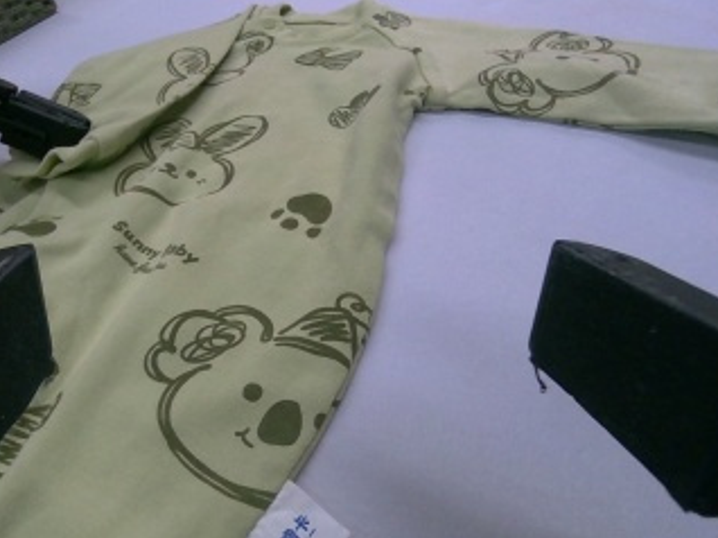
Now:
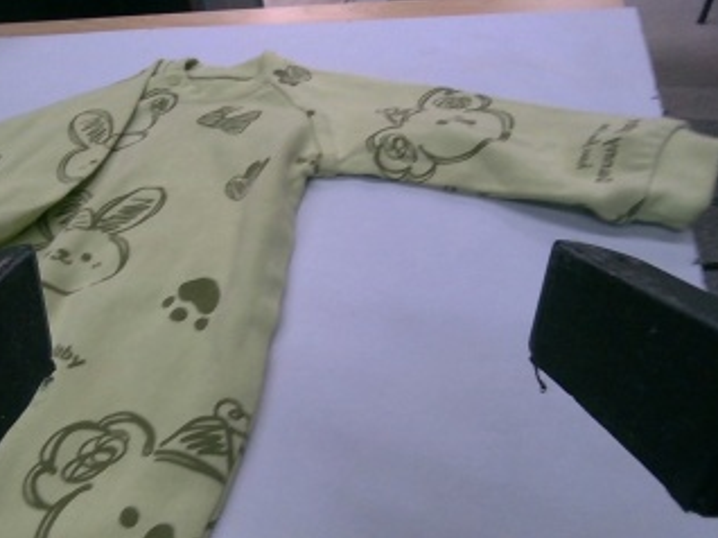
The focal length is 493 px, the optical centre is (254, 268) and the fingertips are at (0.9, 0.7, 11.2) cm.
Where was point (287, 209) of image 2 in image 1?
[398, 133]
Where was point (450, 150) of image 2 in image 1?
[572, 83]
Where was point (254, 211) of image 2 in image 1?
[363, 134]
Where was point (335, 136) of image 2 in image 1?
[443, 73]
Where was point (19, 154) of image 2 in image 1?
[119, 84]
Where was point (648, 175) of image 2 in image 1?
out of view
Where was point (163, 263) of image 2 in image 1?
[270, 180]
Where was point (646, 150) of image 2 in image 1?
out of view
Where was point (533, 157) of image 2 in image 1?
[667, 91]
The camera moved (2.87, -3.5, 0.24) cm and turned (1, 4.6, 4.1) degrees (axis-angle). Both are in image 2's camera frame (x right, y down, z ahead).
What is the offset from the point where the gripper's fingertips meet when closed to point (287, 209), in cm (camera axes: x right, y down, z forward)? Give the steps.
Same point in image 1: (398, 133)
Lens distortion: small
With the camera's turn undone = (398, 133) rotated by (-1, -4.6, -4.1) degrees = (346, 136)
Disparity in y = 136 − 209 = -73 px
Pixels from centre = 136 − 268 = -132 px
Depth = (focal length × move down − pixels from centre × move ahead) ÷ disparity = (493 × (-3.5) − (-132) × 0.24) ÷ (-73) = (-1725.5 − (-31.68)) ÷ (-73) = -1693.82 ÷ (-73) = 23.2 cm
Right of the camera = (x − centre x) × depth ÷ focal length = (287 − 254) × 23.2 ÷ 493 = 1.6 cm
Down from the camera = (y − centre y) × depth ÷ focal length = (209 − 268) × 23.2 ÷ 493 = -2.8 cm
Offset = (right, down, depth) − fingertips = (1.6, -2.8, 23.2) − (0.9, 0.7, 11.2) = (0.7, -3.5, 12.0) cm
Between the fingers? no
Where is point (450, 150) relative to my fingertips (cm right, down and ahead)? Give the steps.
Same point in image 1: (572, 83)
Lens distortion: small
With the camera's turn undone = (572, 83) rotated by (-1, -4.6, -4.1) degrees = (504, 81)
Disparity in y = 81 − 150 = -69 px
Pixels from centre = 81 − 268 = -187 px
Depth = (focal length × move down − pixels from centre × move ahead) ÷ disparity = (493 × (-3.5) − (-187) × 0.24) ÷ (-69) = (-1725.5 − (-44.88)) ÷ (-69) = -1680.62 ÷ (-69) = 24.4 cm
Right of the camera = (x − centre x) × depth ÷ focal length = (450 − 254) × 24.4 ÷ 493 = 9.7 cm
Down from the camera = (y − centre y) × depth ÷ focal length = (150 − 268) × 24.4 ÷ 493 = -5.8 cm
Offset = (right, down, depth) − fingertips = (9.7, -5.8, 24.4) − (0.9, 0.7, 11.2) = (8.8, -6.5, 13.2) cm
Between the fingers? no
